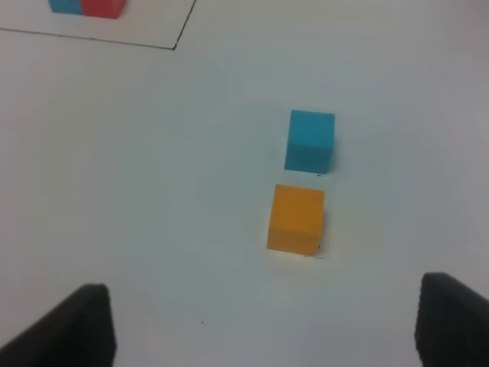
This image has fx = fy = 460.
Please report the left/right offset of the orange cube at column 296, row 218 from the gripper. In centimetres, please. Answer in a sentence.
The side-to-side move that centers the gripper on the orange cube at column 296, row 218 is 4.2 cm to the right.
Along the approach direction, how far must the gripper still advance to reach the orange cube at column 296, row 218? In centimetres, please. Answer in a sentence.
The axial distance from the jaws to the orange cube at column 296, row 218 is 21.3 cm.
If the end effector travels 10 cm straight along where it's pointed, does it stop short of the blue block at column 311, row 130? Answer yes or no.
yes
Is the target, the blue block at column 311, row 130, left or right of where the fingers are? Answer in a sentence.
Relative to my fingers, the blue block at column 311, row 130 is on my right.
